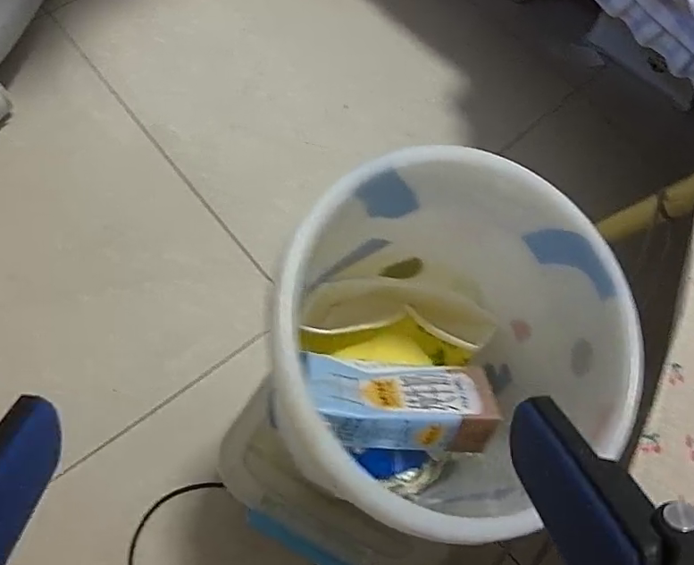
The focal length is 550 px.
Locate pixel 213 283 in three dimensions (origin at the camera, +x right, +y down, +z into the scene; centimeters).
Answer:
(-13.4, 0.2, 54.2)

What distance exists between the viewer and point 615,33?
809 mm

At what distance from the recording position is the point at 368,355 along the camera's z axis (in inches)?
14.24

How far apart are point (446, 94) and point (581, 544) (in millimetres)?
710

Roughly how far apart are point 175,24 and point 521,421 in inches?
29.31

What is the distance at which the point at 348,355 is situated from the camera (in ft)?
1.169

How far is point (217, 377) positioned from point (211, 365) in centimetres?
1.4

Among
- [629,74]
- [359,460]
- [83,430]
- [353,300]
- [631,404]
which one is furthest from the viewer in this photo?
[629,74]

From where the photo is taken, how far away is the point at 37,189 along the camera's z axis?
0.541 metres

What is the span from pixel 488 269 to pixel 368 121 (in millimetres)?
389

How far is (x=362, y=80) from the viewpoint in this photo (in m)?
0.696

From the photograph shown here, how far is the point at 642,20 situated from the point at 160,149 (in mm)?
586

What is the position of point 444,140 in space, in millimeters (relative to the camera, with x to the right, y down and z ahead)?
(127, -179, 679)

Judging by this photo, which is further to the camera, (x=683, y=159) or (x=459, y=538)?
(x=683, y=159)

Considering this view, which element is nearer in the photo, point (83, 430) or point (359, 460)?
point (359, 460)

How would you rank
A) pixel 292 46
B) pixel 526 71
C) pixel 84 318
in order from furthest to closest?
1. pixel 526 71
2. pixel 292 46
3. pixel 84 318

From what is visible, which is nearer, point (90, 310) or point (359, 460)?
point (359, 460)

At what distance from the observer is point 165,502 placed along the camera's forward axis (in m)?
0.449

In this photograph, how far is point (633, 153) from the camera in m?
0.755

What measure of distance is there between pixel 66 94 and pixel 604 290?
25.17 inches

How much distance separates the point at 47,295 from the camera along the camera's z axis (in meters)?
0.499

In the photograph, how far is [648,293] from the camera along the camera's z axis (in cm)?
64.3

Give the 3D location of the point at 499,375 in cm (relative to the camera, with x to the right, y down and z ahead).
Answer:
(10.3, 6.3, 35.7)
